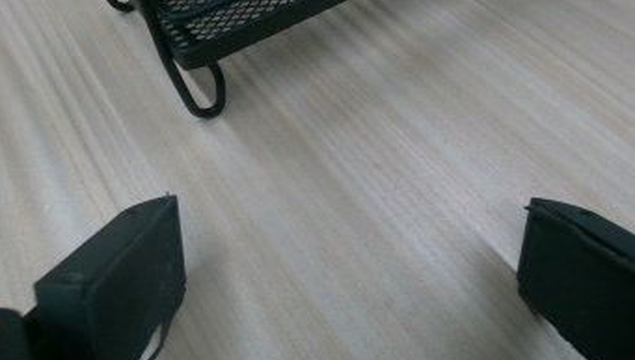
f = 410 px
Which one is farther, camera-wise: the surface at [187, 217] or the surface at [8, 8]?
The surface at [8, 8]
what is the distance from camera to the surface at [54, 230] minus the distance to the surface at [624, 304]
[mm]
45 millimetres
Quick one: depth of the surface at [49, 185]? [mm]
113 millimetres
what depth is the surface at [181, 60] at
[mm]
96 millimetres
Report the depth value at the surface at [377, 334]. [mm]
93 millimetres
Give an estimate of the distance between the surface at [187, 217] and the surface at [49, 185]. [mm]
42 millimetres
